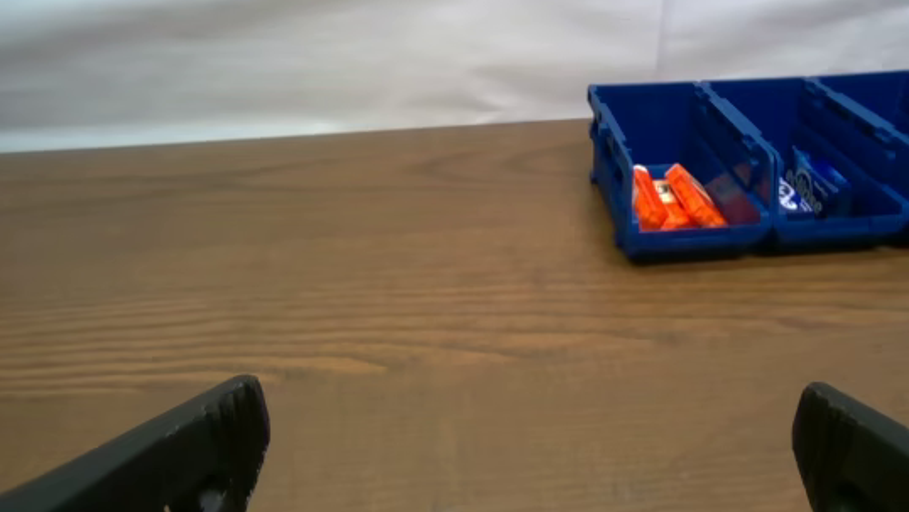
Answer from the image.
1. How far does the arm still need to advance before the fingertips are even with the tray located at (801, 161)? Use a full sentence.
To be level with the tray located at (801, 161), the gripper must still advance 14.0 in.
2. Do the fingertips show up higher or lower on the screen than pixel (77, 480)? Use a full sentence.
In the photo, the fingertips appear higher than pixel (77, 480).
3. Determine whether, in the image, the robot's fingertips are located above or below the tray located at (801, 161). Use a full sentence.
In the image, the robot's fingertips are below the tray located at (801, 161).
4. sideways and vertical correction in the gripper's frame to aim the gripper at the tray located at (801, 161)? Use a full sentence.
The gripper should go 8.1 in to the right and 3.4 in down.
